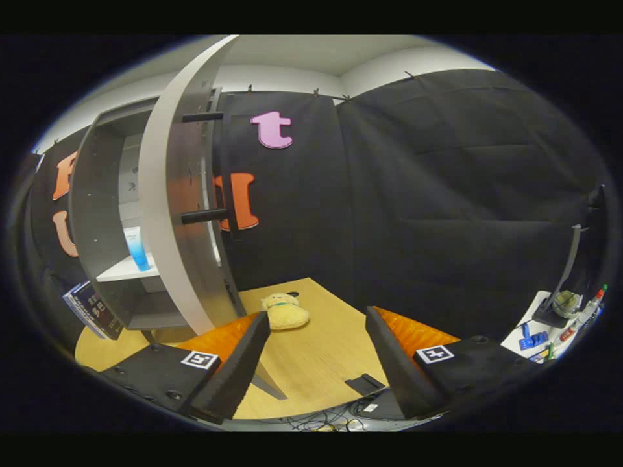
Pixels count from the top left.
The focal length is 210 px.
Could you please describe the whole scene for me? A grey cabinet with its door open stands on a light wooden table, with a blue-and-white tube on its shelf and a yellow plush toy on the tabletop. Black curtains decorated with colourful letters hang behind it, and a white surface at the right holds assorted small items. Two dark gripper fingers with orange parts and square black-and-white markers reach in from the bottom.
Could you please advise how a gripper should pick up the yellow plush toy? Grip its body gently.
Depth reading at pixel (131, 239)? About 0.380 m from the camera.
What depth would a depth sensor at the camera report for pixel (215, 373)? It's about 0.065 m away.
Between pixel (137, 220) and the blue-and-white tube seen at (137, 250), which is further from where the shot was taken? I'd go with pixel (137, 220).
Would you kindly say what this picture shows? A fisheye view past a gripper's two fingers shows a grey cabinet with an open door and a yellow plush toy on a wooden table, in front of black curtains.
